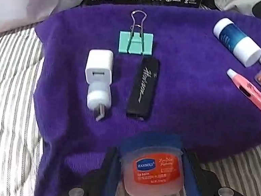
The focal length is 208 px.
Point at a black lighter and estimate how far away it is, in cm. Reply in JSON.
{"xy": [144, 88], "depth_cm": 21.2}
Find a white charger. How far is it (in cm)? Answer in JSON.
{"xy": [99, 76], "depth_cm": 21.0}
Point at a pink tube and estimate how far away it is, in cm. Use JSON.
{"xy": [253, 94], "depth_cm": 23.2}
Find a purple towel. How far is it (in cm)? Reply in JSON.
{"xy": [187, 82], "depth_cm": 24.1}
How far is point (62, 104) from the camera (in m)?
0.17
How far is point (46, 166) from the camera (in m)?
0.12
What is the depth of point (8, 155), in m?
0.16
